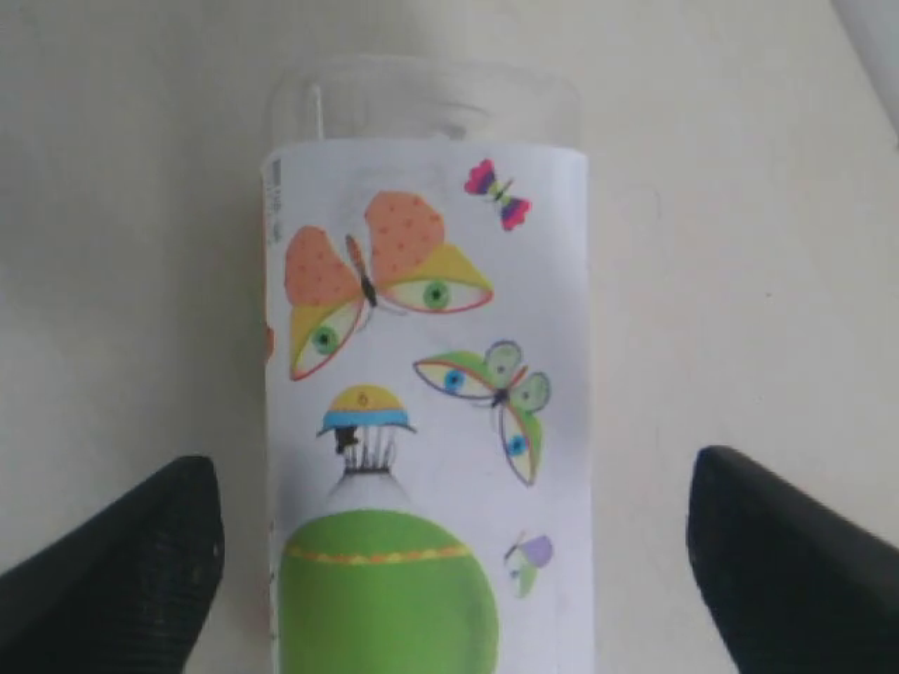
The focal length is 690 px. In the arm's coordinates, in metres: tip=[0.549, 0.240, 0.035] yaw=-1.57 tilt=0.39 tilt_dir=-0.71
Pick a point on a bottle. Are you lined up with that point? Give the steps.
Bottle: pixel (422, 323)
Where the gripper would land: (456, 504)
Offset right in the image ≈ -0.007 m
Offset up in the image ≈ 0.031 m
Image right, in the arm's axes = (cos(yaw), sin(yaw)) = (cos(-1.57), sin(-1.57)) = (0.001, -1.000)
Image up, in the arm's axes = (-sin(yaw), cos(yaw)) = (1.000, 0.001)
Move = offset right * image right + offset up * image up = -0.007 * (0.001, -1.000) + 0.031 * (1.000, 0.001) = (0.031, 0.007) m
Goal = tip + move = (0.549, 0.240) + (0.031, 0.007) = (0.580, 0.247) m
Distance to move = sqrt(0.031^2 + 0.007^2) = 0.032 m
Lined up (within 0.02 m)? 0.032 >= 0.02, so no
